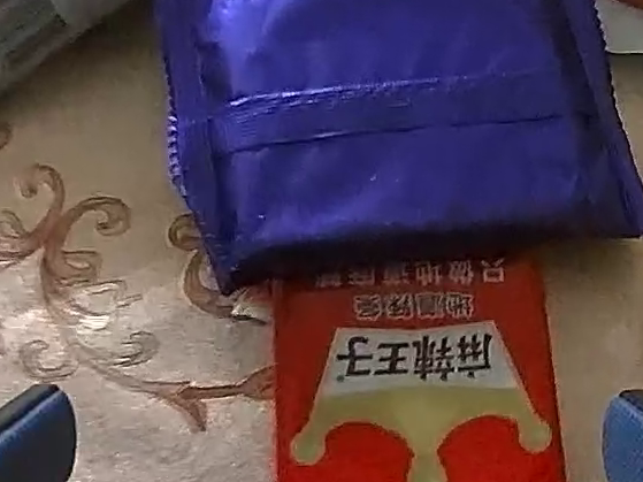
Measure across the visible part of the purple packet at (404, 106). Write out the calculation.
Real size ≈ 9.9 cm
Opposite edges: (169, 137), (610, 79)
Size in the image = √((610 − 169)² + (137 − 79)²) = 445 px
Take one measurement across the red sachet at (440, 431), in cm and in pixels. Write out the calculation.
Real size ≈ 5.6 cm
Opposite edges: (276, 439), (558, 426)
Size in the image = √((558 − 276)² + (439 − 426)²) = 282 px
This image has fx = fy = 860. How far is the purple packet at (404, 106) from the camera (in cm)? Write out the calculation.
Distance = focal length × real size ÷ size in the image = 860 × 9.9 ÷ 445 = 19.1 cm
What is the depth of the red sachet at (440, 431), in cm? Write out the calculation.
Distance = focal length × real size ÷ size in the image = 860 × 5.6 ÷ 282 = 17.1 cm
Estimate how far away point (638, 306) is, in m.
0.181
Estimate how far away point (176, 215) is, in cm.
19.1
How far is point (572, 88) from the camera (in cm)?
18.4
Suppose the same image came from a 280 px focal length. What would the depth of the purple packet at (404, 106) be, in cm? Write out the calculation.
Distance = focal length × real size ÷ size in the image = 280 × 9.9 ÷ 445 = 6.2 cm
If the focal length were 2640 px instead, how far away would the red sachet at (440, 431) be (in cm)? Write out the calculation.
Distance = focal length × real size ÷ size in the image = 2640 × 5.6 ÷ 282 = 52.4 cm
